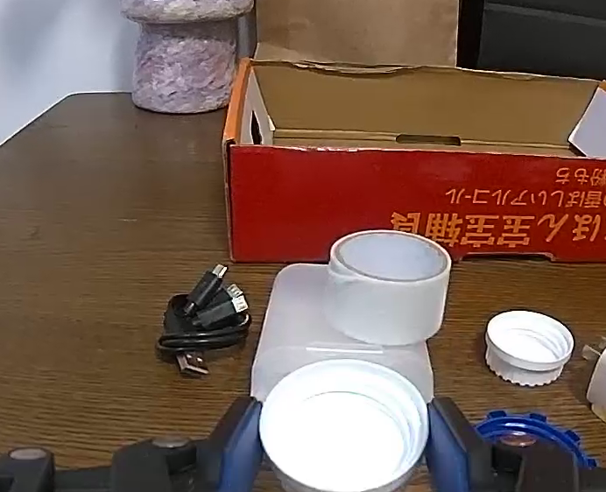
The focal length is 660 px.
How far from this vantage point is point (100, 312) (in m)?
0.321

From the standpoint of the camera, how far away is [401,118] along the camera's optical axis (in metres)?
0.565

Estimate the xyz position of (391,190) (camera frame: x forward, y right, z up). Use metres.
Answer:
(0.348, 0.047, 0.030)

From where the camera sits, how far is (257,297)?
13.31 inches

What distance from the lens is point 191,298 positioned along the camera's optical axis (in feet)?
1.007

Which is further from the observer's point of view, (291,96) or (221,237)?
(291,96)

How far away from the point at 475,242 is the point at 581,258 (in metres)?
0.073

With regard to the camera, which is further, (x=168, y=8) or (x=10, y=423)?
(x=168, y=8)

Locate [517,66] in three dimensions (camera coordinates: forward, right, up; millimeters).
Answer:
(585, 203, 173)

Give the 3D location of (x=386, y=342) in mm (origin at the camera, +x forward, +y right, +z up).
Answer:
(230, 30, -34)

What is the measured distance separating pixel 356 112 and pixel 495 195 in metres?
0.234

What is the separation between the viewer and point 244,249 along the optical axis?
1.192ft

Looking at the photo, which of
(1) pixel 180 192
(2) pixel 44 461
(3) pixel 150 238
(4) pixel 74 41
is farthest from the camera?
(4) pixel 74 41

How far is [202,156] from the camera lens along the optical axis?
52.6 cm

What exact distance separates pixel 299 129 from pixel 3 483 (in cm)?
49.9

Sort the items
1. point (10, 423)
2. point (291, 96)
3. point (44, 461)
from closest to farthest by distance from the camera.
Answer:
1. point (44, 461)
2. point (10, 423)
3. point (291, 96)

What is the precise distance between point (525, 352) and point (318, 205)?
0.447 feet

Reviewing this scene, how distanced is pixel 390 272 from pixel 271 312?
53 millimetres

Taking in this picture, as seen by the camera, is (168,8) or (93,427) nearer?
(93,427)

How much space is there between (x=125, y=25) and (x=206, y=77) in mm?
163

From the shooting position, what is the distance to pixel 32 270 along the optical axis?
35.5 centimetres

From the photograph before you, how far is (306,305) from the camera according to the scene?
25.5 cm

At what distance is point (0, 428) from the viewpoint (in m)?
0.241
